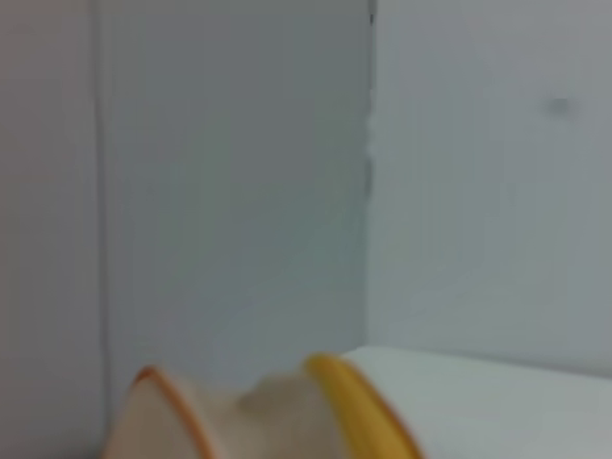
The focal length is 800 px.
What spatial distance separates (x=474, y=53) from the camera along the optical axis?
863 millimetres

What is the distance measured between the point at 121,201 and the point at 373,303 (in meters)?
0.435

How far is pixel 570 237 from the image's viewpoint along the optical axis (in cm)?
82.6

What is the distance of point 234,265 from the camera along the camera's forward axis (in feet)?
2.289

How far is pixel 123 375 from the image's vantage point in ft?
1.898

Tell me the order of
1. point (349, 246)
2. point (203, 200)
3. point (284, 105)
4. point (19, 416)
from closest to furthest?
point (19, 416)
point (203, 200)
point (284, 105)
point (349, 246)

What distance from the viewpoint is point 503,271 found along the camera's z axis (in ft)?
2.821

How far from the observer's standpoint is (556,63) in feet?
2.705

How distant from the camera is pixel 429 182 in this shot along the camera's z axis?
2.937 ft

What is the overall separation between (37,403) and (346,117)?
47.8 cm

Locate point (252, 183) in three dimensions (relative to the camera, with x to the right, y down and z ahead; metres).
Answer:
(-0.048, -0.041, 0.715)

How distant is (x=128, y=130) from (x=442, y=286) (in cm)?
44.5

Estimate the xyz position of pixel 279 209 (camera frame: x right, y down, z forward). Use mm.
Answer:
(-25, -19, 757)

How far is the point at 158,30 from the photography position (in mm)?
599

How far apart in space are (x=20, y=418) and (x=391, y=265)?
0.511 metres

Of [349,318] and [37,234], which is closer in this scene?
[37,234]

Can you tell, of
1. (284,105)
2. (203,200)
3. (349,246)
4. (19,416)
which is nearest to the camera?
(19,416)

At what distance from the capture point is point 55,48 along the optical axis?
1.687ft

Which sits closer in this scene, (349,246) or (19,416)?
(19,416)

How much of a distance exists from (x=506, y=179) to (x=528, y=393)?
23.4 cm

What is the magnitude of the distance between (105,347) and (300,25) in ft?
1.234

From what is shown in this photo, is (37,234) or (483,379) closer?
(37,234)

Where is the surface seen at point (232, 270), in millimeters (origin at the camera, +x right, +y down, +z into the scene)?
(-64, 36, 694)
